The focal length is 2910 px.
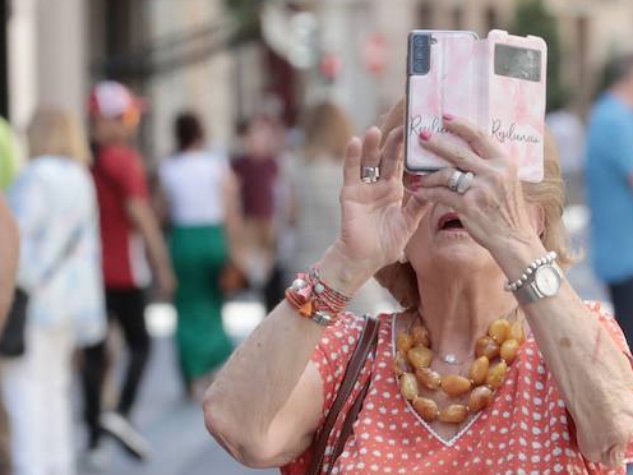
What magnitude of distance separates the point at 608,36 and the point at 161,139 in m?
34.9

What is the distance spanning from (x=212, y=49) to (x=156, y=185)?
1398 cm

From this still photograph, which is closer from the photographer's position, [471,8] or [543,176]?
[543,176]

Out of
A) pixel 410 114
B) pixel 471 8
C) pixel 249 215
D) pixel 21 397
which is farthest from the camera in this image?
pixel 471 8

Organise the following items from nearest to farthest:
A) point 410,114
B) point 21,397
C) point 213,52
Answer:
1. point 410,114
2. point 21,397
3. point 213,52

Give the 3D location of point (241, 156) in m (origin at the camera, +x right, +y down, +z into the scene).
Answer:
(-0.57, -0.62, 22.31)

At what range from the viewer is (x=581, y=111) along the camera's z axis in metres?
57.6

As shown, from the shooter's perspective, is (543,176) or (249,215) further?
(249,215)

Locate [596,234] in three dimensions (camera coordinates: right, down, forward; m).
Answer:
(1.24, -0.01, 12.79)

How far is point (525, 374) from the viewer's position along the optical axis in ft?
12.4

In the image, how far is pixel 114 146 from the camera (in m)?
14.5

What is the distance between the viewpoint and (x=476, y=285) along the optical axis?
12.5 ft

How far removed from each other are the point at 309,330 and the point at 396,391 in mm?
190

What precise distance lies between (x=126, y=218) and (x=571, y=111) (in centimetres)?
3502

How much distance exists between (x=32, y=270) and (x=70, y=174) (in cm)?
45

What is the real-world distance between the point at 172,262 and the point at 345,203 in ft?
42.7

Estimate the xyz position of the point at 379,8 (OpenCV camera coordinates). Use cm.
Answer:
(129, -468, 5938)

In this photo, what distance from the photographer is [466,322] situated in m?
3.85

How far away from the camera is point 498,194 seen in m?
3.56

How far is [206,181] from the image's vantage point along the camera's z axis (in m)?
16.5

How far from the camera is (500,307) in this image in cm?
386

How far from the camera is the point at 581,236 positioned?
31493 mm
